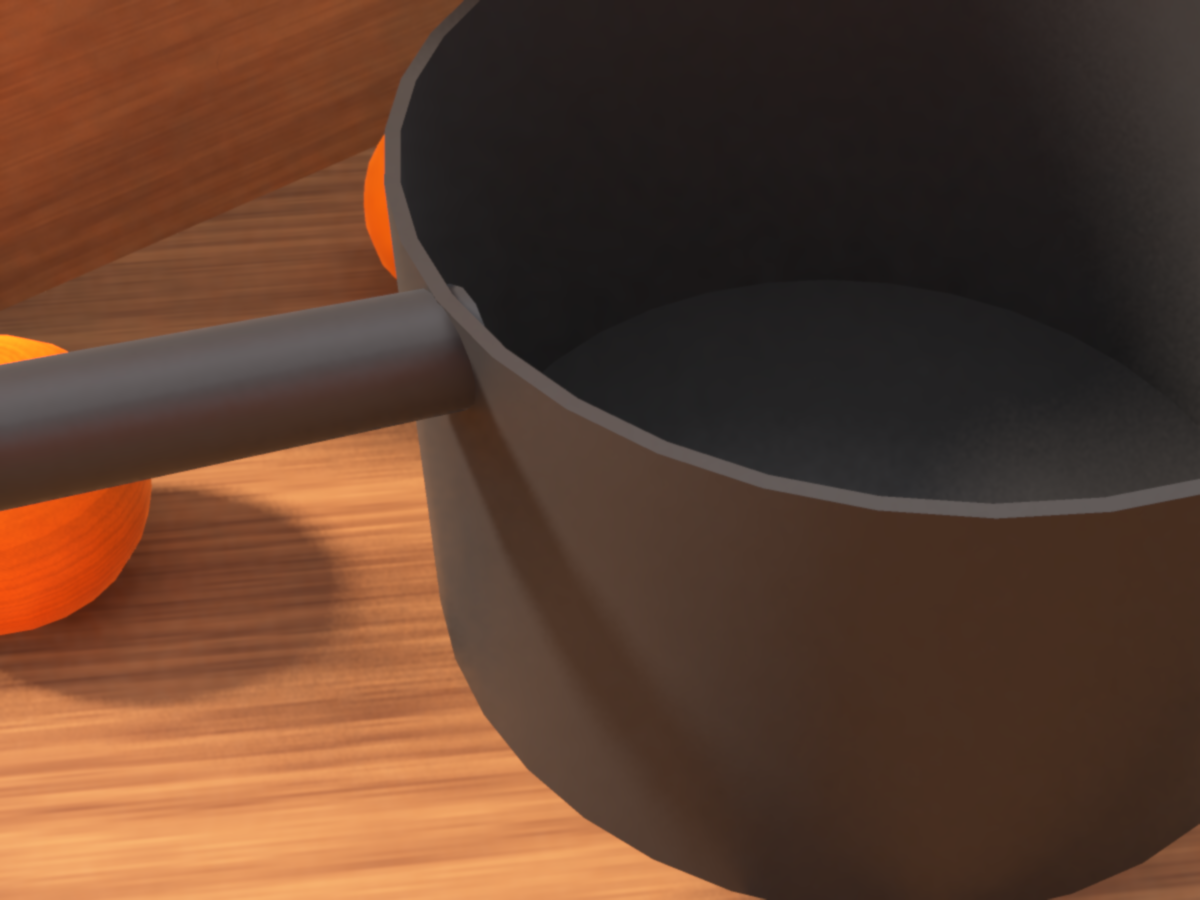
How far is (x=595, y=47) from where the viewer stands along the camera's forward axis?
1.361 feet

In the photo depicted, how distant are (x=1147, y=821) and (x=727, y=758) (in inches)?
3.37

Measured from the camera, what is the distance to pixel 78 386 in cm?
27.6

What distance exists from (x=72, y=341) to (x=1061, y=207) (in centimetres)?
25.4

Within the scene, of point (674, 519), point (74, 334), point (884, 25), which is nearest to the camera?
point (674, 519)

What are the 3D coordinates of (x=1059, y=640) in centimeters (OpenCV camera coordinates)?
(7.4, 3.1, 29.3)

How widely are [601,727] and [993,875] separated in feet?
0.26

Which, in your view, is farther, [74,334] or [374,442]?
[74,334]

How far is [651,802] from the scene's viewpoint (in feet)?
1.14

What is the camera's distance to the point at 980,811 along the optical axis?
32.7cm

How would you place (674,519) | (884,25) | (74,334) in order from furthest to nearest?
(74,334) > (884,25) > (674,519)

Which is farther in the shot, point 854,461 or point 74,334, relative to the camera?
point 74,334

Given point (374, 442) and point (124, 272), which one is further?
point (124, 272)

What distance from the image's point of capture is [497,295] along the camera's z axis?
1.399ft

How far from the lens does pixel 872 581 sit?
0.28m

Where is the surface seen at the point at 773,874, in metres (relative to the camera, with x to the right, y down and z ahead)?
(0.033, 0.081, 0.349)

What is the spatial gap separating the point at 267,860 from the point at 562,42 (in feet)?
0.61

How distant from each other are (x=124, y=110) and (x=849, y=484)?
0.21 m

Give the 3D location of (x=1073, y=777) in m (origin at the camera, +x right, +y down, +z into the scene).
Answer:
(0.084, 0.058, 0.324)

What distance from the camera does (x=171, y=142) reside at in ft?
1.61

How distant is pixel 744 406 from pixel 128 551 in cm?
15.2

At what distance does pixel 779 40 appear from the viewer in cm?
43.6

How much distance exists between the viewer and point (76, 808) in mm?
371
